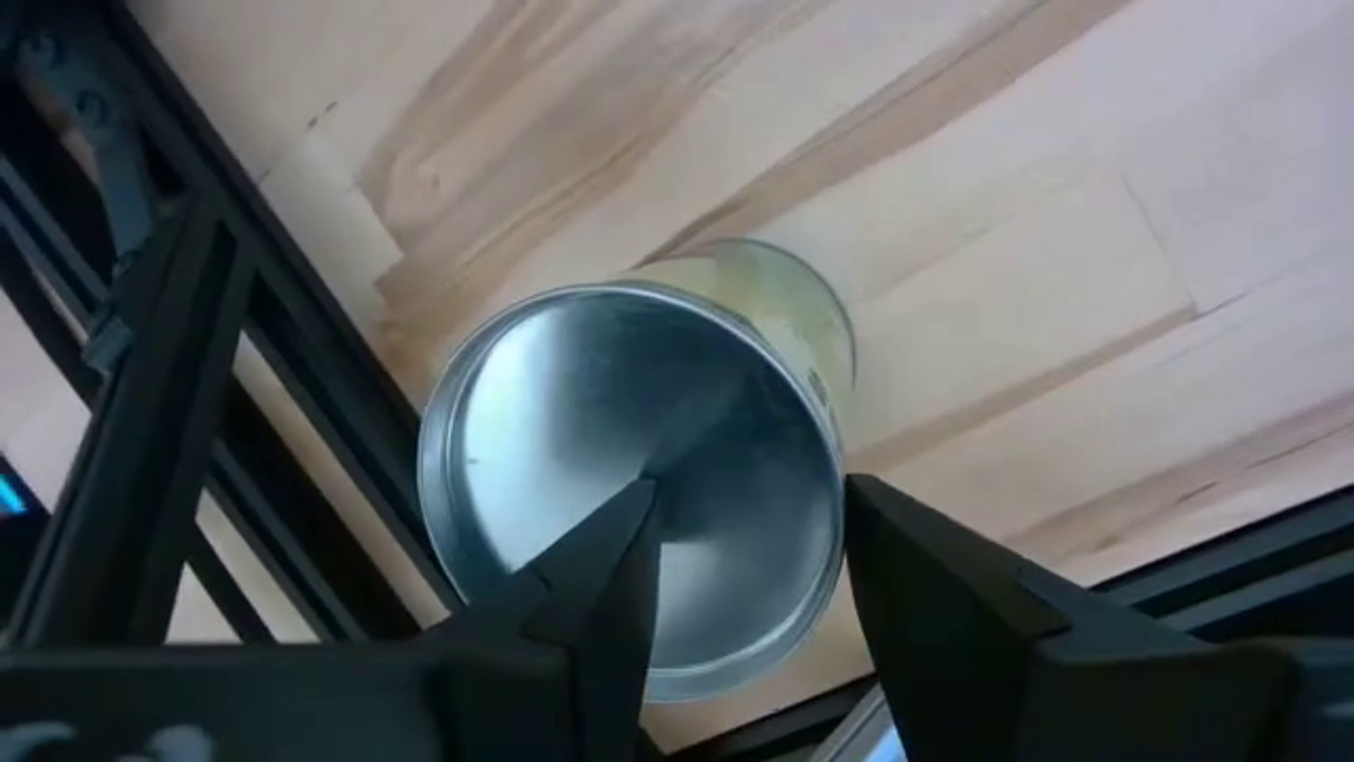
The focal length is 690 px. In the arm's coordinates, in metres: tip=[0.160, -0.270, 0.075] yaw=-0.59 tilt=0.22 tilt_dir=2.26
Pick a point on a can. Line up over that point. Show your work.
Can: at (665, 373)
Spot straight below the gripper: (747, 508)
Error right in the image: about -0.012 m
Error up in the image: about 0.023 m
Image right, in the arm's axes = (cos(yaw), sin(yaw)) = (cos(-0.59), sin(-0.59)) = (0.831, -0.556)
Image up, in the arm's axes = (-sin(yaw), cos(yaw)) = (0.556, 0.831)
Move = error right * image right + error up * image up = -0.012 * (0.831, -0.556) + 0.023 * (0.556, 0.831) = (0.003, 0.026) m
Goal = tip + move = (0.160, -0.270) + (0.003, 0.026) = (0.163, -0.244) m
Length of the move = sqrt(0.003^2 + 0.026^2) = 0.026 m
Lined up already (within 0.02 m)? 0.026 >= 0.02, so no
